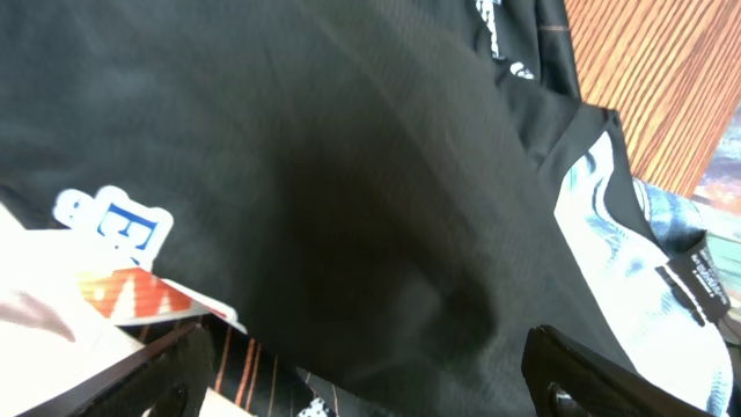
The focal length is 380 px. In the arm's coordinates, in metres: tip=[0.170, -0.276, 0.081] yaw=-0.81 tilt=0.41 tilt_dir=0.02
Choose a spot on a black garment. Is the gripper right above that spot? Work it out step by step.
Black garment: at (347, 174)
Going straight down, the gripper lands at: (358, 331)
Offset right in the picture ≈ -0.001 m
Offset up in the picture ≈ 0.042 m
Picture right, in the arm's axes = (cos(yaw), sin(yaw)) = (cos(-0.81), sin(-0.81)) = (0.689, -0.724)
Picture up, in the arm's axes = (-sin(yaw), cos(yaw)) = (0.724, 0.689)
Move = offset right × picture right + offset up × picture up = -0.001 × (0.689, -0.724) + 0.042 × (0.724, 0.689) = (0.030, 0.030) m
New position = tip + move = (0.170, -0.276) + (0.030, 0.030) = (0.200, -0.246) m
Distance to move = √(0.030² + 0.030²) = 0.042 m
Lined up (within 0.02 m)? 0.042 ≥ 0.02, so no
